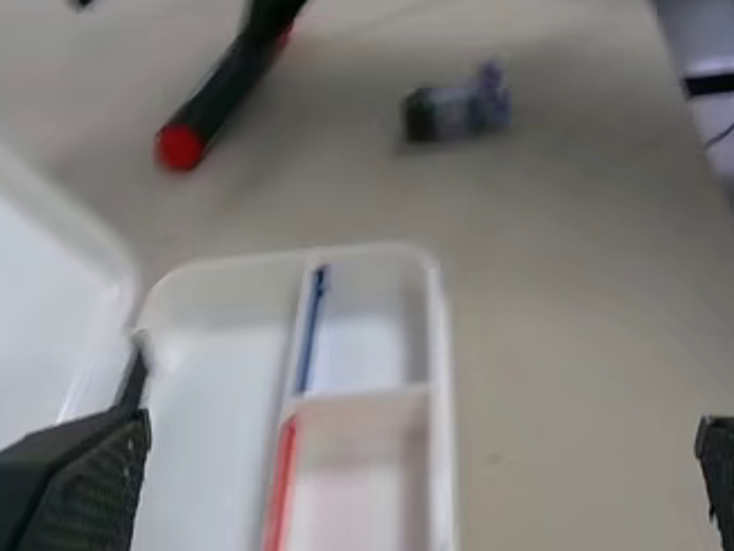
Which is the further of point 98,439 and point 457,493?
point 457,493

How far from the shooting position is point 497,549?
197mm

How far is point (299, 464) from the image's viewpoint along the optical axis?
219 millimetres

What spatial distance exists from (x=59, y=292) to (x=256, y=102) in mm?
158

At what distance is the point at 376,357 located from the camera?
24.2cm

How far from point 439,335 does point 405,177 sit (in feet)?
0.326

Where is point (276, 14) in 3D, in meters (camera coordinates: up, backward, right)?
(0.097, -0.347, -0.034)

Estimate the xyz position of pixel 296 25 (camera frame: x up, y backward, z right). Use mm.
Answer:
(111, -413, -31)

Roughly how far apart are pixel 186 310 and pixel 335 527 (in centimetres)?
8.8

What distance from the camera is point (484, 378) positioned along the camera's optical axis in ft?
0.790

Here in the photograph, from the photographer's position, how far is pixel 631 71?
0.359m

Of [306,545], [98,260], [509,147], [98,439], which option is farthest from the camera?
[509,147]

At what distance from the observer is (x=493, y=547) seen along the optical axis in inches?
7.79

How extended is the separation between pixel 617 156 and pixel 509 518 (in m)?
0.159

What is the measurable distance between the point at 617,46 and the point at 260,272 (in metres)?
0.195

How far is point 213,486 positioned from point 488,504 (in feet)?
0.220

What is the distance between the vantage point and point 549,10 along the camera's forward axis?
0.406 meters

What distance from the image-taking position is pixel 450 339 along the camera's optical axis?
255 mm

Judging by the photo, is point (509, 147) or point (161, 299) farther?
point (509, 147)

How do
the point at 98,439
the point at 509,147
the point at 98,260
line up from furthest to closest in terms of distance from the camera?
the point at 509,147 > the point at 98,260 > the point at 98,439

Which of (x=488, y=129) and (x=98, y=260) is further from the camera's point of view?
(x=488, y=129)

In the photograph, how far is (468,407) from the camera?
23.3 cm

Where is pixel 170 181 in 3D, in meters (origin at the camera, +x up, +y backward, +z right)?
(0.034, -0.333, -0.072)
